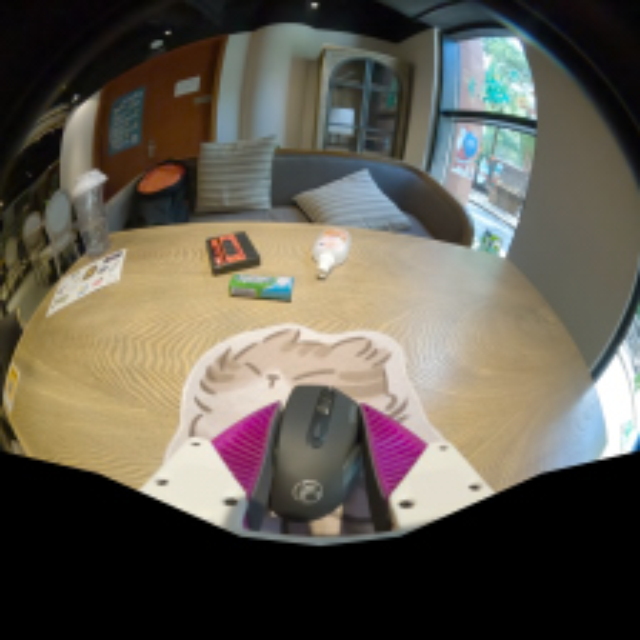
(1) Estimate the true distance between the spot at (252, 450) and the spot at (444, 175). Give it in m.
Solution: About 2.295 metres.
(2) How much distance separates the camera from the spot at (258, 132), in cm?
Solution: About 198.5 centimetres.
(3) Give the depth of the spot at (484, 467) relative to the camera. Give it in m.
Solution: About 0.168 metres.
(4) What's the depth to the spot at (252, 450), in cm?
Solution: About 10.0 centimetres.
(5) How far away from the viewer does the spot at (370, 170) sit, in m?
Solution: About 1.219 metres.
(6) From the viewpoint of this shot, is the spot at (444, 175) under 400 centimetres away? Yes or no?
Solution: Yes.
